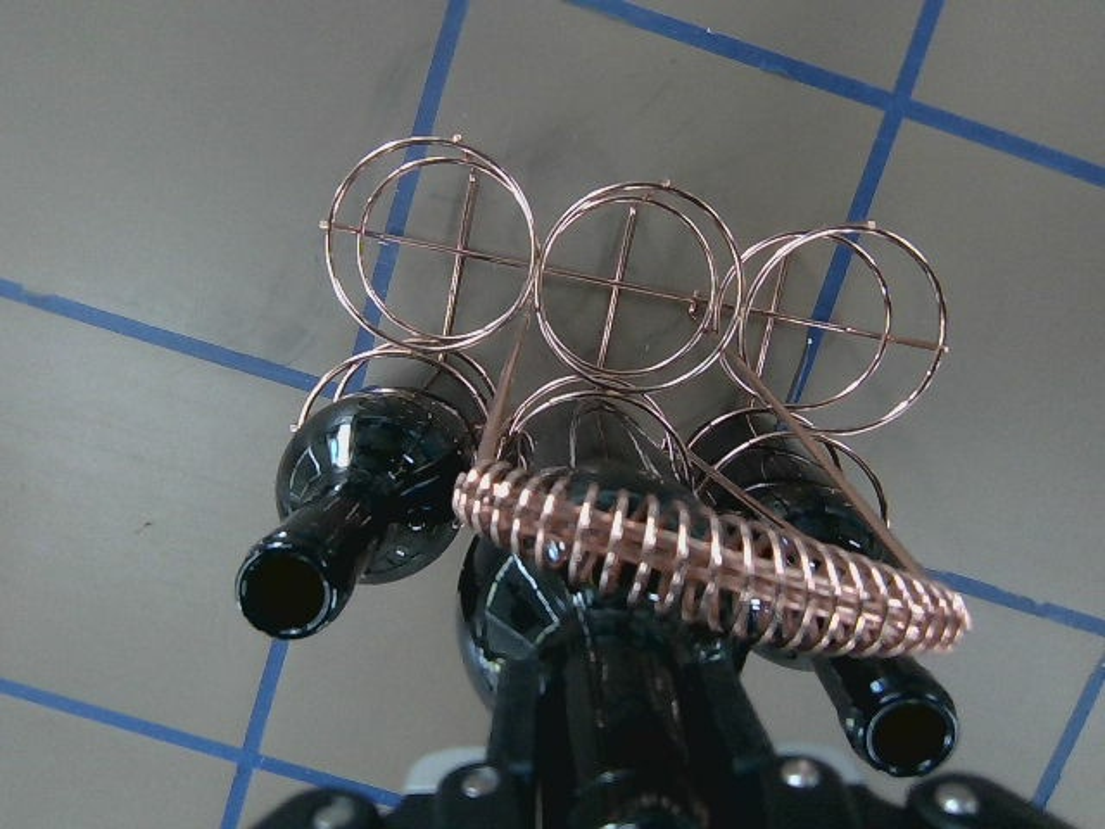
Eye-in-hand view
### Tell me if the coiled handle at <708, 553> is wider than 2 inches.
No.

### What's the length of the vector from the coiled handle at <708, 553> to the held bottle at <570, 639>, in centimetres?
Around 3.2 centimetres.

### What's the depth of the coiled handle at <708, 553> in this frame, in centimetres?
I'd say 13.6 centimetres.

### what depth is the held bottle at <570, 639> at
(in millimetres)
The depth is 149 millimetres.

